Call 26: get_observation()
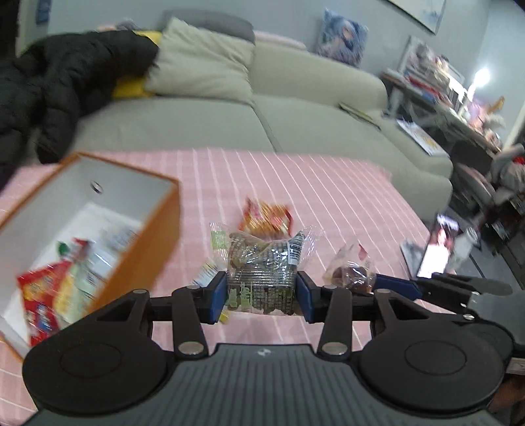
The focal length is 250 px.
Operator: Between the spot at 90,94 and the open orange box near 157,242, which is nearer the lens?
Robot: The open orange box near 157,242 is nearer.
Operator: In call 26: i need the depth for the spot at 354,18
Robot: About 42.4 inches from the camera.
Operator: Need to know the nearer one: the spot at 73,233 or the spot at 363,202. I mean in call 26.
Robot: The closer one is the spot at 73,233.
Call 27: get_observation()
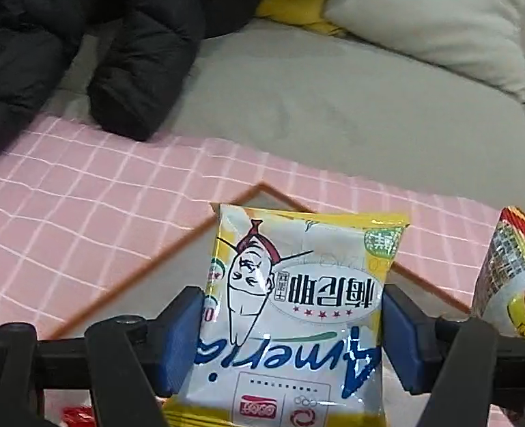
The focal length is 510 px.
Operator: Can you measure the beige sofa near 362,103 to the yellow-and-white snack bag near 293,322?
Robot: It comes to 26.2 inches.
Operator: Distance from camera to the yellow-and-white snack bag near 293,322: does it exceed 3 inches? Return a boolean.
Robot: True
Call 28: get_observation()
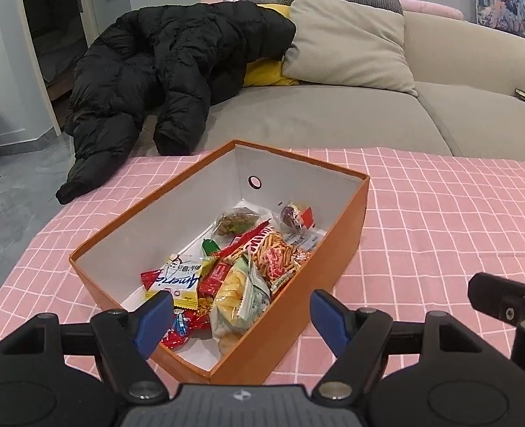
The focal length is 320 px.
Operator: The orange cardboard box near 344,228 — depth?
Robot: Its depth is about 13.5 inches.
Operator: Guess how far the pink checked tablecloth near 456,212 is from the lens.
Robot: It's roughly 19.1 inches from the lens.
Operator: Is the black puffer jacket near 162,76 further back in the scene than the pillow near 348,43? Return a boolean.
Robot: False
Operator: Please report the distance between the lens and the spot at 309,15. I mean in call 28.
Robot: That's 37.4 inches.
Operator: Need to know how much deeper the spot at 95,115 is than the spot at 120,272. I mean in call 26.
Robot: About 16.5 inches further away.
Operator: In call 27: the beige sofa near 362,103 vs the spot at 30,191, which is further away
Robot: The beige sofa near 362,103 is the more distant one.
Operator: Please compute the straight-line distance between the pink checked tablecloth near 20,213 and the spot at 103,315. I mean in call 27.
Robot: 9.1 inches or so.
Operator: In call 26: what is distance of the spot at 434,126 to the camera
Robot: 50.3 inches, roughly.
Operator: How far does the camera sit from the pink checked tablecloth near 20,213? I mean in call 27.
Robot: Roughly 18.8 inches.
